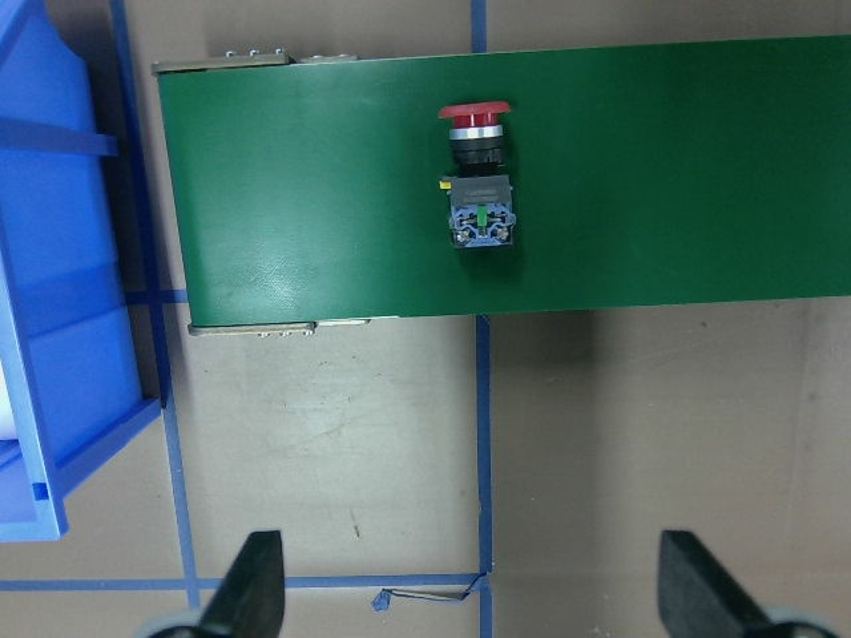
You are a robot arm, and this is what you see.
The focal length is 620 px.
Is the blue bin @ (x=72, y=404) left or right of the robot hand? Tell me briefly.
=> The answer is left.
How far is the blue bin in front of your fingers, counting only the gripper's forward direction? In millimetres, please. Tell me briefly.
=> Roughly 212 mm ahead of the tips.
